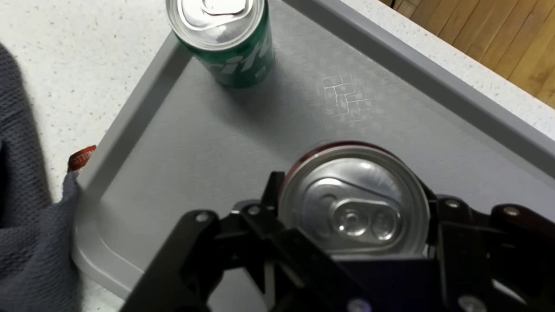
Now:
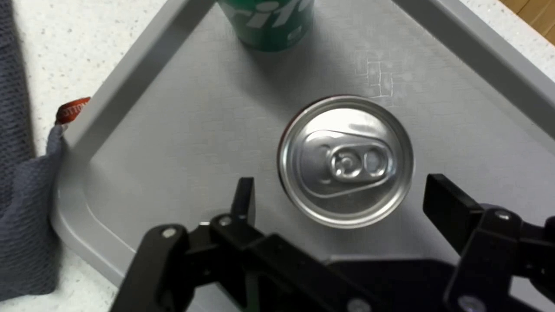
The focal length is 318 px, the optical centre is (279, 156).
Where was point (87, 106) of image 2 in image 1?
[94, 153]
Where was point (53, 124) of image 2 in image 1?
[65, 172]
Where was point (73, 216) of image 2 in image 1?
[90, 249]
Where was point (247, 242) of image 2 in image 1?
on the gripper
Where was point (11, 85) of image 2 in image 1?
[27, 143]
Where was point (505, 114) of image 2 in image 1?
[442, 116]
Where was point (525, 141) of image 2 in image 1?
[462, 135]
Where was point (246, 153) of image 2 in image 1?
[234, 175]
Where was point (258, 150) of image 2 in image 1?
[244, 171]
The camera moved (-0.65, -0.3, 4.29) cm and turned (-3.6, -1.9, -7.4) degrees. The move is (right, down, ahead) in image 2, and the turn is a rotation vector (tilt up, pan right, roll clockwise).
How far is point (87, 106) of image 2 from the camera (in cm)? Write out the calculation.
Match in image 1: (94, 153)
Lens distortion: small
Without the rotation = (94, 153) rotated by (3.6, 1.9, 7.4) degrees = (110, 110)
Parallax in x = 110 - 87 = 23 px
Pixels from centre = 110 - 279 = -169 px
Depth = (focal length * move right - pixels from centre * move ahead) / parallax = (318 * (-0.65) - (-169) * 4.29) / 23 = (-206.7 - (-725.01)) / 23 = 518.31 / 23 = 22.5 cm
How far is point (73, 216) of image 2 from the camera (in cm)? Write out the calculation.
Match in image 1: (90, 249)
Lens distortion: small
Without the rotation = (90, 249) rotated by (3.6, 1.9, 7.4) degrees = (98, 203)
Parallax in x = 98 - 73 = 25 px
Pixels from centre = 98 - 279 = -181 px
Depth = (focal length * move right - pixels from centre * move ahead) / parallax = (318 * (-0.65) - (-181) * 4.29) / 25 = (-206.7 - (-776.49)) / 25 = 569.79 / 25 = 22.8 cm
